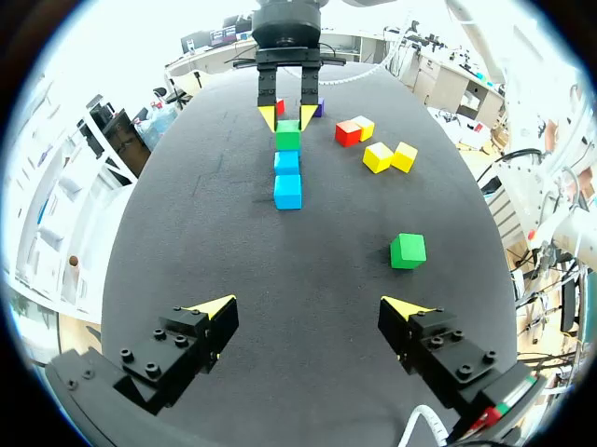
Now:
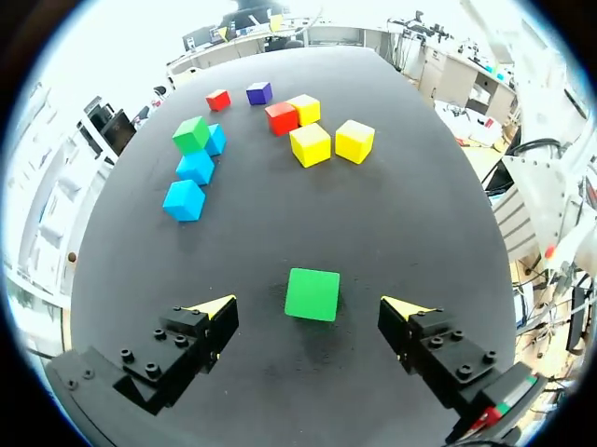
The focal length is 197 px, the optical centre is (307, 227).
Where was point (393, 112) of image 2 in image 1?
[417, 132]
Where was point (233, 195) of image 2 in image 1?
[328, 189]
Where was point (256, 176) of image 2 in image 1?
[342, 177]
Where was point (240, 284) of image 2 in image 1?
[353, 252]
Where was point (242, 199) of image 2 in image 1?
[337, 193]
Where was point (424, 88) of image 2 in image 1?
[417, 94]
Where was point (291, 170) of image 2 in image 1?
[366, 174]
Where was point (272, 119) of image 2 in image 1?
[345, 134]
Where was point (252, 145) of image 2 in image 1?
[327, 152]
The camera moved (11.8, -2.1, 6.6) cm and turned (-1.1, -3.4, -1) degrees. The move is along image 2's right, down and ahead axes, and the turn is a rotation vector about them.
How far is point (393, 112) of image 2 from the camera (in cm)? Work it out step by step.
Same point in image 1: (417, 132)
Lens distortion: too large to triangulate
Estimated depth ≈ 24.1 cm
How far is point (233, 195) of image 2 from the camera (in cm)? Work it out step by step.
Same point in image 1: (328, 189)
Lens distortion: small
Without the rotation = (328, 189) rotated by (1.1, 3.4, 1) degrees = (341, 185)
Shift in x = 341 − 233 = 108 px
Pixels from centre = 341 − 307 = 34 px
Depth = (focal length × move right − pixels from centre × move ahead) / shift = (197 × 11.8 − 34 × 6.6) / 108 = (2324.6 − 224.4) / 108 = 2100.2 / 108 = 19.4 cm
